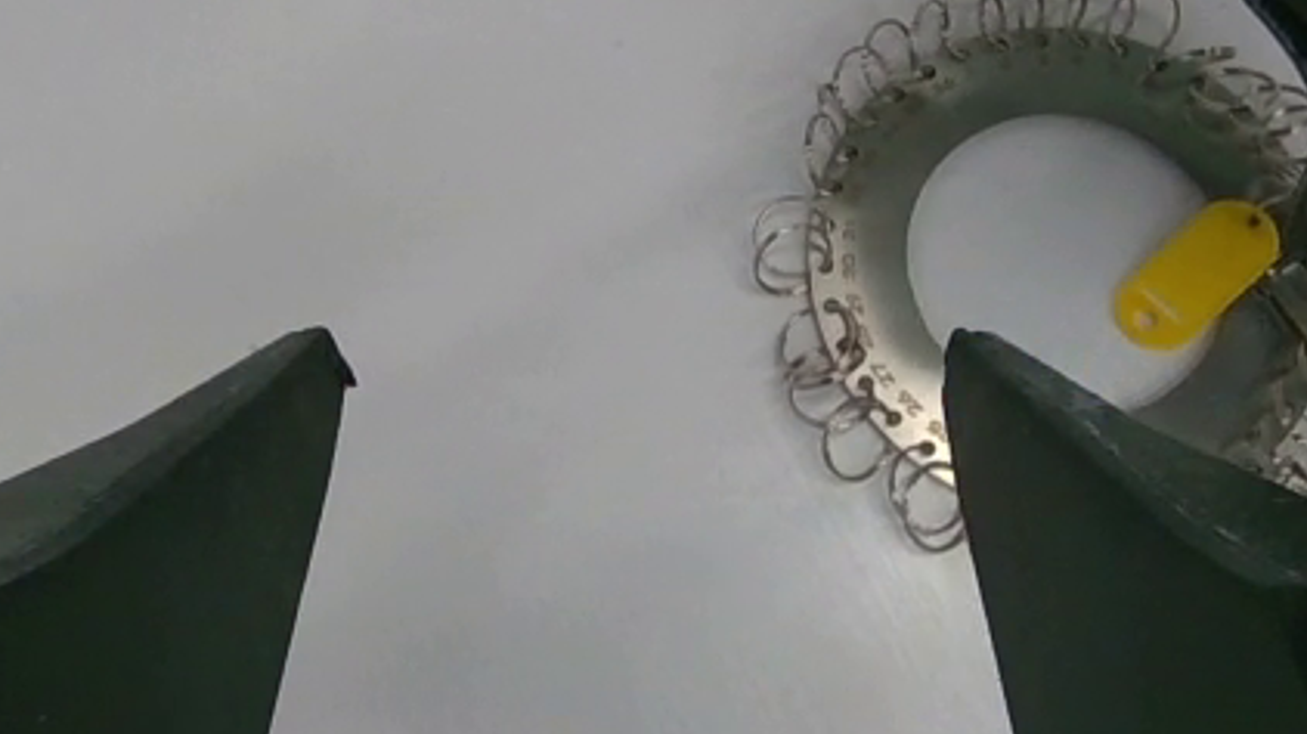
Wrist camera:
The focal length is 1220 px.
Q: Is the measured width of the yellow tag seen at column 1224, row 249 below 0.046 m? (yes/no)
A: Yes.
Q: Toward which side of the image, left or right, must the yellow tag move to be horizontally centred?
A: Left.
